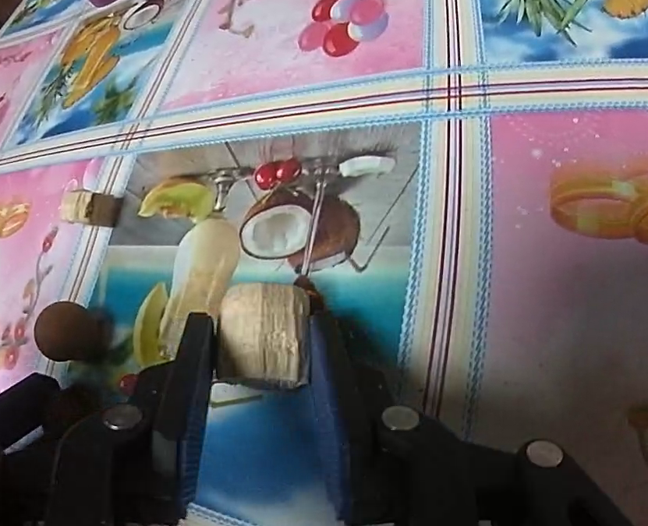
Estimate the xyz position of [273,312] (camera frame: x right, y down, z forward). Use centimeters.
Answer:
(-1.3, 1.3, 12.0)

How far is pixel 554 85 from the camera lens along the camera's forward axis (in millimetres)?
135

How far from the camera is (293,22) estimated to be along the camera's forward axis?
7.74 inches

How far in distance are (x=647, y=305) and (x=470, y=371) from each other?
0.164ft

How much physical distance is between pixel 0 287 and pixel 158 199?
10.9 cm

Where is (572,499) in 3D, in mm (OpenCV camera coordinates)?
(42, 40, 65)

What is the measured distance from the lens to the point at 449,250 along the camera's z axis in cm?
12.9

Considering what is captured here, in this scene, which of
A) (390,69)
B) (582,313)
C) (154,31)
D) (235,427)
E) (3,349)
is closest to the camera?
(582,313)

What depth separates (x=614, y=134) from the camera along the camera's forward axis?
0.400 feet

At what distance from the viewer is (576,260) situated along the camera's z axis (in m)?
0.11

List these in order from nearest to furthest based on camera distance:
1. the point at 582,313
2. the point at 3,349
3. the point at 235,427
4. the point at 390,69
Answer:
1. the point at 582,313
2. the point at 235,427
3. the point at 390,69
4. the point at 3,349

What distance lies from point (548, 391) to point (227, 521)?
92 millimetres

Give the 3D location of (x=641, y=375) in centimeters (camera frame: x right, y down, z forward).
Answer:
(7.9, 2.9, 9.7)

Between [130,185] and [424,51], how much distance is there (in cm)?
13.2

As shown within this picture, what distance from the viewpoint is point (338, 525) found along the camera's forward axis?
0.11 metres

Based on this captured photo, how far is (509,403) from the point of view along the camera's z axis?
108mm

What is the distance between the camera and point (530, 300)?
11.6cm

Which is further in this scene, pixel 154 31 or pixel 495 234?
pixel 154 31

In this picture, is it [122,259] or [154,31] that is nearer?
[122,259]

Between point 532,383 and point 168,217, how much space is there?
0.451ft

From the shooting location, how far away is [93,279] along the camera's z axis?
178 mm

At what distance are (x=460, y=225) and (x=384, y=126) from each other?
0.04 meters

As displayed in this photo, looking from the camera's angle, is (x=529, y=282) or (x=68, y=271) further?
(x=68, y=271)
